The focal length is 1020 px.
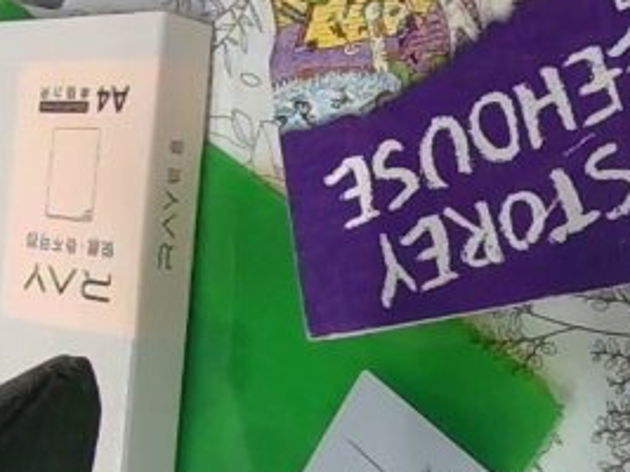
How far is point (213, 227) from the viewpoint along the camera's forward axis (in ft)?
1.008

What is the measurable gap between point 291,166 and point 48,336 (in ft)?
0.340

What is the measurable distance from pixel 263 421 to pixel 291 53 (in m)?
0.106

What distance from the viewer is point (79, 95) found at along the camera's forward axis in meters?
0.310

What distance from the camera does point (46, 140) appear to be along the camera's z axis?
1.040 ft

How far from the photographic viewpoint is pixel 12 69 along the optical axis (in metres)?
0.327

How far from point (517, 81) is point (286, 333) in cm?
10.3

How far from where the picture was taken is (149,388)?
297 millimetres

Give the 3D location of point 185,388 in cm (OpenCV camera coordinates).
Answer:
(-3.9, 4.6, 31.1)

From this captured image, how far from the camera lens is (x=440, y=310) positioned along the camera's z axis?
24.0 cm

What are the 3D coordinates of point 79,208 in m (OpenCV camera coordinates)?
(-0.069, -0.008, 0.307)

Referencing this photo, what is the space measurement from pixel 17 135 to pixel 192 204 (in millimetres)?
64

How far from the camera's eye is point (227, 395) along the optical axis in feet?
0.994

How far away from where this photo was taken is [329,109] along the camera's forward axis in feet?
0.835

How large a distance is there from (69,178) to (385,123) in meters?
0.110

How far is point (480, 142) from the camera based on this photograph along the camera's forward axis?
23.7 centimetres

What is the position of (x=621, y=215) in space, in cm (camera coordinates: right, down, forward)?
(6.8, -0.4, 22.2)
